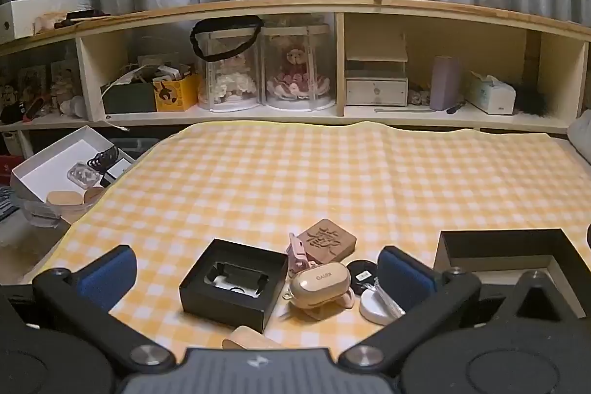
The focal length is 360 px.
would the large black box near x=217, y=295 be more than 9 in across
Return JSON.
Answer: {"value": false}
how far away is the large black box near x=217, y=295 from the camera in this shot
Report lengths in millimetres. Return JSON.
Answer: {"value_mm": 372}
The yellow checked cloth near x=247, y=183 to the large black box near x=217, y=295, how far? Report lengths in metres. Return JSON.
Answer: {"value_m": 0.293}
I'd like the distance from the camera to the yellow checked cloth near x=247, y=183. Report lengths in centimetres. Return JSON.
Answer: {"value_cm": 64.4}
